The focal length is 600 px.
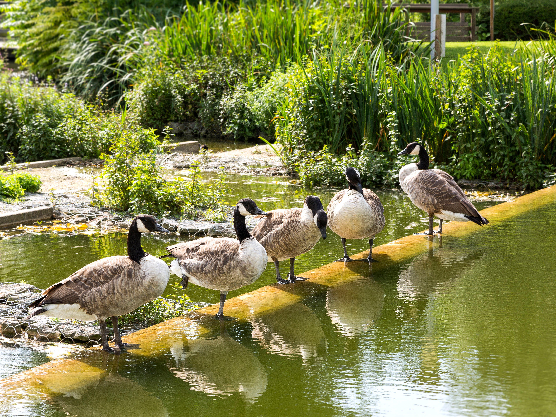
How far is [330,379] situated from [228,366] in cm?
66

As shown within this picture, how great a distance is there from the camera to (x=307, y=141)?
12367mm

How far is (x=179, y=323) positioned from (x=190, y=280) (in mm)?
471

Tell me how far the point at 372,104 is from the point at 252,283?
626 centimetres

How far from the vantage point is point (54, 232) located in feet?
28.0

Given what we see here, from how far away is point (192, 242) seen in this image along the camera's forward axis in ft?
16.1

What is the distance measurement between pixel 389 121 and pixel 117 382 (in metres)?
8.90

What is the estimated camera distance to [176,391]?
133 inches

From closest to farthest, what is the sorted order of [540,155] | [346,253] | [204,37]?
[346,253] → [540,155] → [204,37]

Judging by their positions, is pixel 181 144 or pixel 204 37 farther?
pixel 204 37

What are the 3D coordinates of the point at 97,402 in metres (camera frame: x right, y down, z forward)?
(-0.97, 1.05, 3.27)

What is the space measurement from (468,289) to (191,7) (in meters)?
16.8

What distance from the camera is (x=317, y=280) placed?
5358 mm

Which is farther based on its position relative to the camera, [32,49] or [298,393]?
[32,49]

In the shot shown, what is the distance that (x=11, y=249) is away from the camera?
25.3 feet

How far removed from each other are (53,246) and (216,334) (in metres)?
4.36

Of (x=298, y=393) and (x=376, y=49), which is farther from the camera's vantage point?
(x=376, y=49)

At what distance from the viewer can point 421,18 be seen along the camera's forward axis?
1426 inches

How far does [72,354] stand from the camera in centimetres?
425

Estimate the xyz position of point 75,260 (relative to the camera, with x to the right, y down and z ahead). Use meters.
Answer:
(-2.38, 0.61, 7.11)

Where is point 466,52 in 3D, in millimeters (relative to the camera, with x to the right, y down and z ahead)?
(7273, -6036, 23125)

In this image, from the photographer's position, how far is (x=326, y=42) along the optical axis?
578 inches

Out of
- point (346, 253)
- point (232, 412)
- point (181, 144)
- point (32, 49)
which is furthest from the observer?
point (32, 49)
